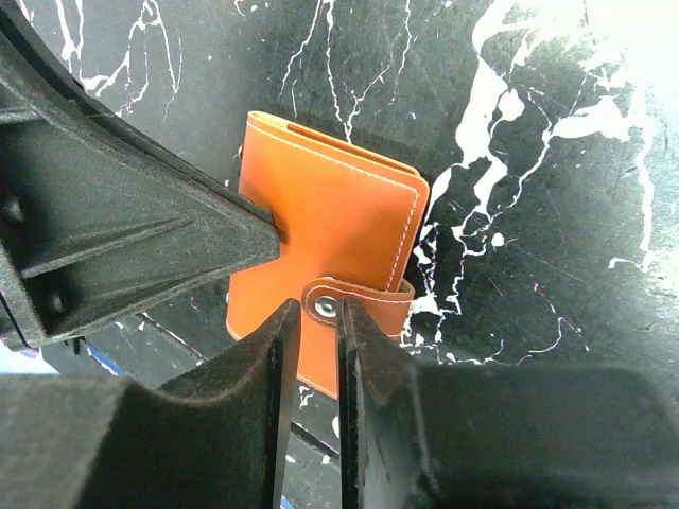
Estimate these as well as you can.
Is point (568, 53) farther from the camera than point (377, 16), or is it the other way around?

point (377, 16)

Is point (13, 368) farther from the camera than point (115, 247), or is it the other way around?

point (13, 368)

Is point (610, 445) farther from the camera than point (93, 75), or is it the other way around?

point (93, 75)

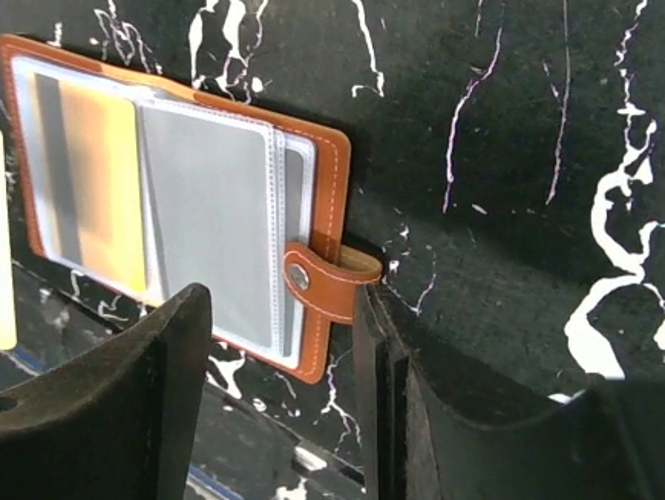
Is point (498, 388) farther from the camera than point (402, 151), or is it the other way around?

point (402, 151)

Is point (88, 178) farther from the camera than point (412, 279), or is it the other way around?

point (88, 178)

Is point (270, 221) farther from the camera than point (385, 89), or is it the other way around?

point (270, 221)

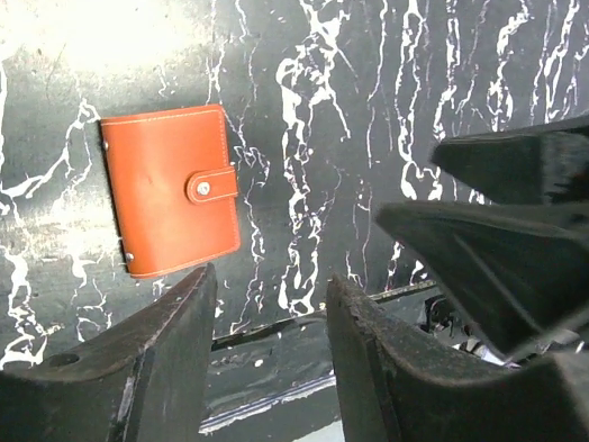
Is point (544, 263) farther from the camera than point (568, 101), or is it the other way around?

point (568, 101)

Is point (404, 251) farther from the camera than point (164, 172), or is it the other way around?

point (404, 251)

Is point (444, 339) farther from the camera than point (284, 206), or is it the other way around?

point (444, 339)

